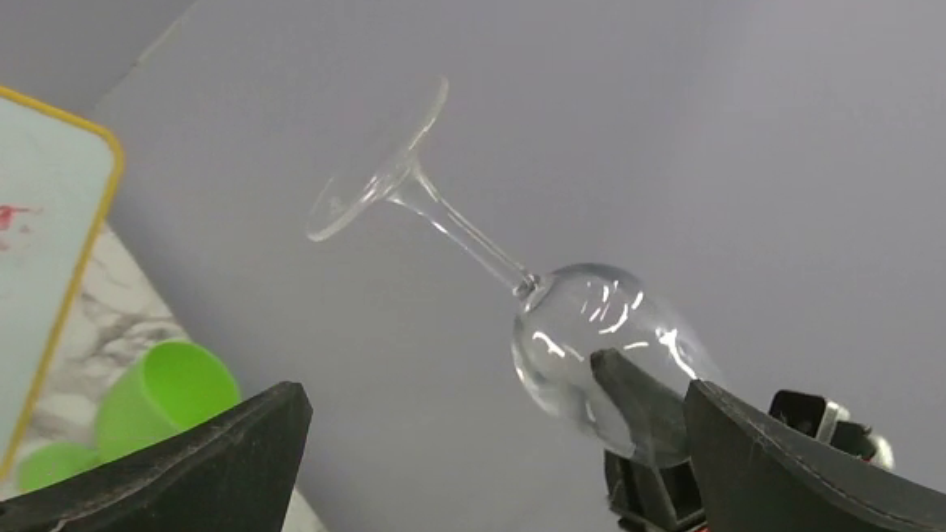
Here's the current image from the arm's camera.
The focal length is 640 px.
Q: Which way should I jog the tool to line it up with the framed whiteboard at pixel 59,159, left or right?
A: Going by the photo, left.
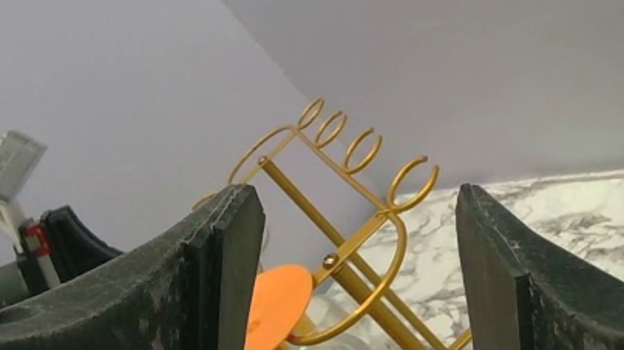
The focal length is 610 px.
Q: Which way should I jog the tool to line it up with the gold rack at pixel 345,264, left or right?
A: Going by the photo, left.
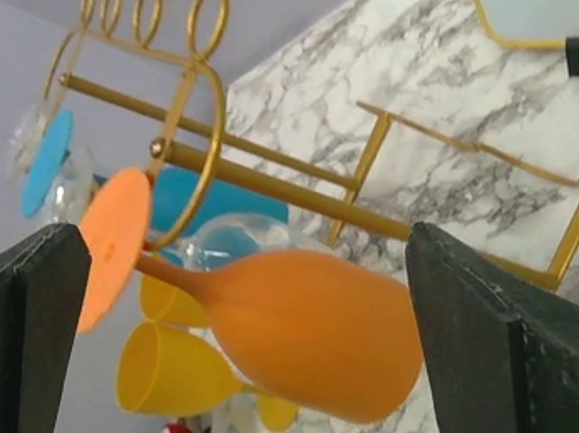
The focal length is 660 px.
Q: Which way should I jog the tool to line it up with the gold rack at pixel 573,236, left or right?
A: Going by the photo, right.
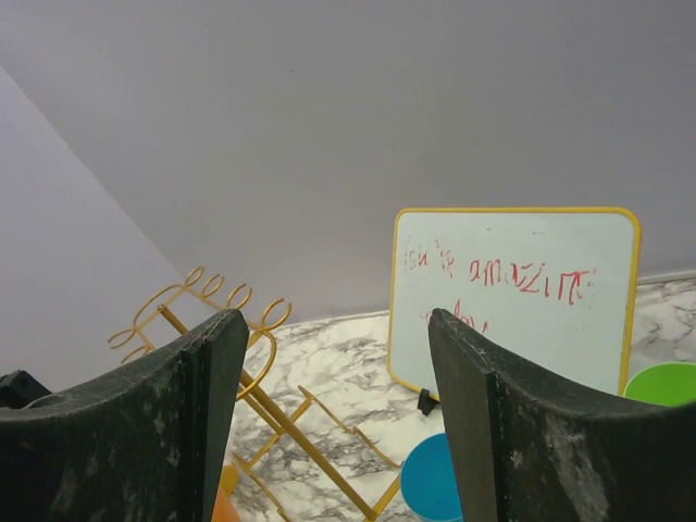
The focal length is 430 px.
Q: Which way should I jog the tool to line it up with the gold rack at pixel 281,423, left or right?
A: Going by the photo, left.
